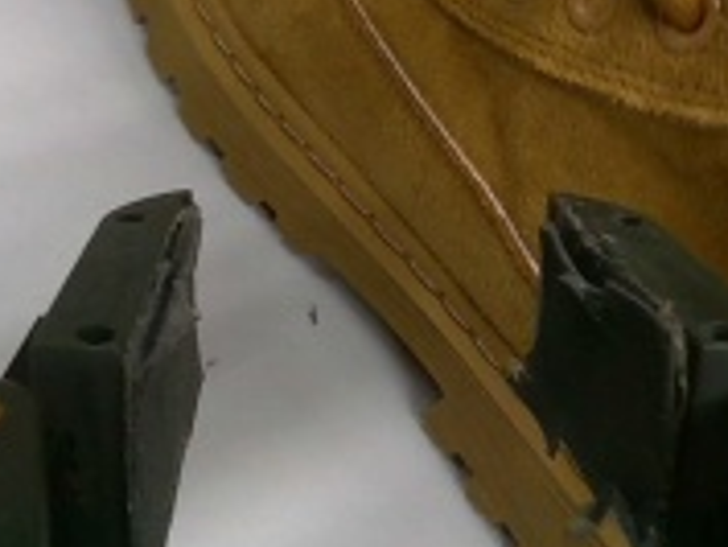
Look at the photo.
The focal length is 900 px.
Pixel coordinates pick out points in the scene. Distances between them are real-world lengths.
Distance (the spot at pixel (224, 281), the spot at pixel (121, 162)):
3.9 cm.
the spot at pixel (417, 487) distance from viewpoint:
21.2 cm.
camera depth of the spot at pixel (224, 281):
21.2 cm.
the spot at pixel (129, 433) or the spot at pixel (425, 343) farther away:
The spot at pixel (425, 343).
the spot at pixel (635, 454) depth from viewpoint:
8.8 cm.
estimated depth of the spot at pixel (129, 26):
22.4 cm.
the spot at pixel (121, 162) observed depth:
21.2 cm.
